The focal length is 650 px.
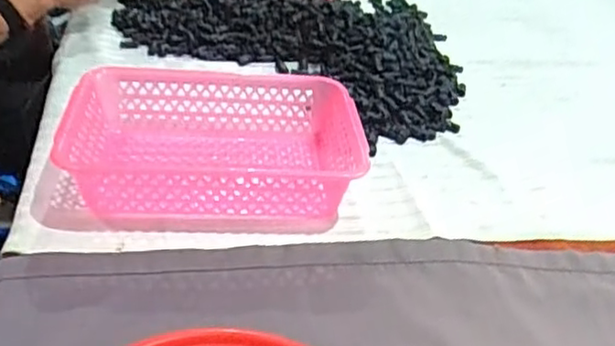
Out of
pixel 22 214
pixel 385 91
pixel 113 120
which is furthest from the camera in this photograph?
pixel 385 91

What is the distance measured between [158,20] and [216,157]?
0.430 meters

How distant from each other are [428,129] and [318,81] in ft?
0.582

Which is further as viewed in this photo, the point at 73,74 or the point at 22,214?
the point at 73,74

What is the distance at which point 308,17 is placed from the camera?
3.468ft

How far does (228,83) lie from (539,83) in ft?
1.743

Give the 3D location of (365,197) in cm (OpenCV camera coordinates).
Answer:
(6.6, 2.8, 73.9)

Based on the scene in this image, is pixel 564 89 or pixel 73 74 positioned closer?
pixel 73 74

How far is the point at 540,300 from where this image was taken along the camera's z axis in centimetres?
62.8

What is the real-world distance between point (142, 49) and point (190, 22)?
0.317ft

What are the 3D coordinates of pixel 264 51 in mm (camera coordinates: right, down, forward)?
(-68, -190, 1018)

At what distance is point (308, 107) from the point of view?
811 millimetres

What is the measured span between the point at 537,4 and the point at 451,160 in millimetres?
696

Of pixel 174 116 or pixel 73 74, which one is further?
pixel 73 74

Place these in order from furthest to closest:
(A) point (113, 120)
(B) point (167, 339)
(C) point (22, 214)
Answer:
1. (A) point (113, 120)
2. (C) point (22, 214)
3. (B) point (167, 339)

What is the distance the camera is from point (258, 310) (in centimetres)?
57.1

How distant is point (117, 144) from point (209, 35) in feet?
1.188

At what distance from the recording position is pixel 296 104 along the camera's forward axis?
2.652 ft

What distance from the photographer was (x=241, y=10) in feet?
3.568

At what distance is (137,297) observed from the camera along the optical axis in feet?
1.892

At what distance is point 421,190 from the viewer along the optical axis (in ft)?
2.457

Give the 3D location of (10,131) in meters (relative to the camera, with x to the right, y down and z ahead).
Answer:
(-0.482, -0.068, 1.055)

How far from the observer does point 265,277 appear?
23.91 inches
